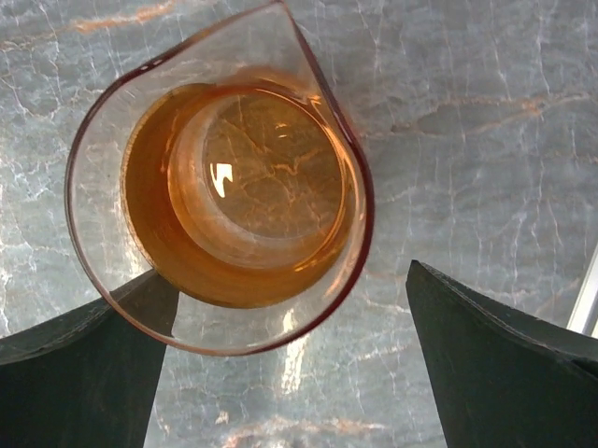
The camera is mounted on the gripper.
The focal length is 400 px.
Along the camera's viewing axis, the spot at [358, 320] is 23 centimetres out.
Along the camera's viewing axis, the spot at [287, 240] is 23 centimetres out.
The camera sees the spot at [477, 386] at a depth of 9 centimetres.
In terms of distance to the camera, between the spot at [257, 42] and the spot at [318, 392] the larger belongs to the spot at [318, 392].
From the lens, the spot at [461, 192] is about 21 centimetres away.
